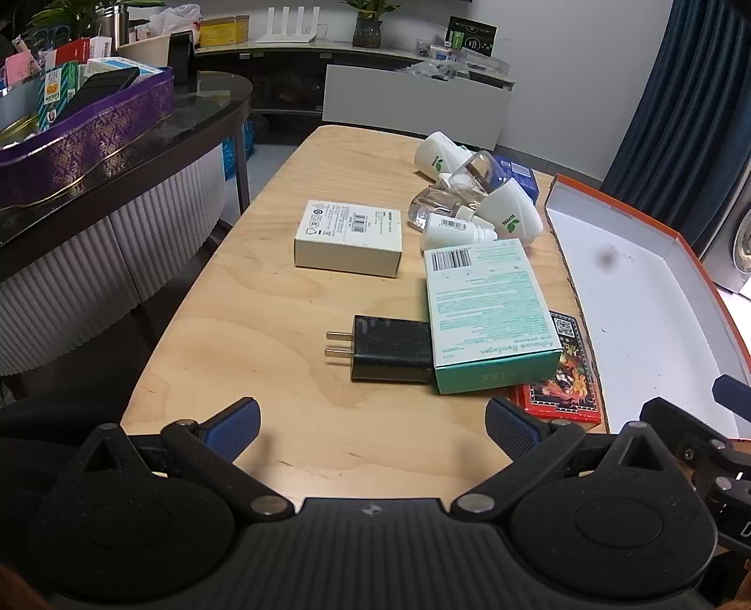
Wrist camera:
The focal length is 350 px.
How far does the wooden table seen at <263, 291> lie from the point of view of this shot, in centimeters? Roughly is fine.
The camera is 23 cm from the wooden table seen at <263, 291>.
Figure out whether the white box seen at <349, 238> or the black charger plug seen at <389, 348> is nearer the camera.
The black charger plug is nearer the lens.
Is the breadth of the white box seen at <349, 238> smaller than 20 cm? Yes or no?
Yes.
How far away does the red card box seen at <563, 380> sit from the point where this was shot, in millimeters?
I'd estimate 193 mm.
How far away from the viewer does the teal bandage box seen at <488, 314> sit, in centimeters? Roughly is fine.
The teal bandage box seen at <488, 314> sits about 19 cm away.
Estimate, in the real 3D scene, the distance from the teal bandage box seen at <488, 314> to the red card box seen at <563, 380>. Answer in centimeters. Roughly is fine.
I'd say 7 cm.
